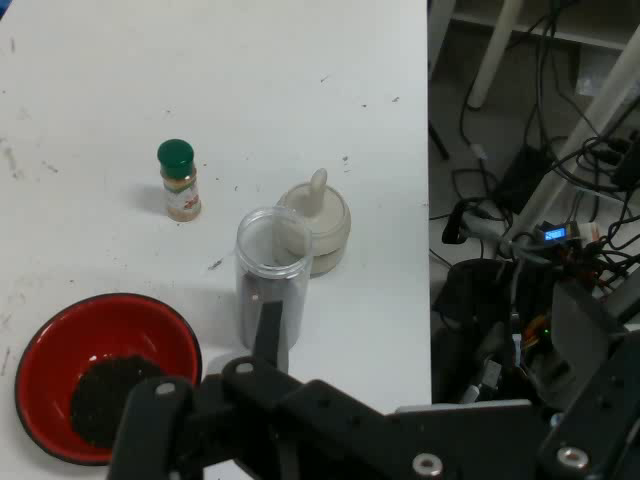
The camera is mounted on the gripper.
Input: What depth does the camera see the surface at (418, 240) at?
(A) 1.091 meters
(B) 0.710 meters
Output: B
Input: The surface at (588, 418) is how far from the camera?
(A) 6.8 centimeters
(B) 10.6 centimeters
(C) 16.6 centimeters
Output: B
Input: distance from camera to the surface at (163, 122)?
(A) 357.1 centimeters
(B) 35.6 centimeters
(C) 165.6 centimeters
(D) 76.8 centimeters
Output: D
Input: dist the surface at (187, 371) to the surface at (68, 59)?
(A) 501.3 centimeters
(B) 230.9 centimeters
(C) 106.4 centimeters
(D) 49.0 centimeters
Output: D
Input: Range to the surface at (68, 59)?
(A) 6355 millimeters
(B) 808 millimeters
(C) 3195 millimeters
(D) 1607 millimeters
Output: B
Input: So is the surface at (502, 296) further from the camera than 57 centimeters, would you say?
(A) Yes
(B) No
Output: A
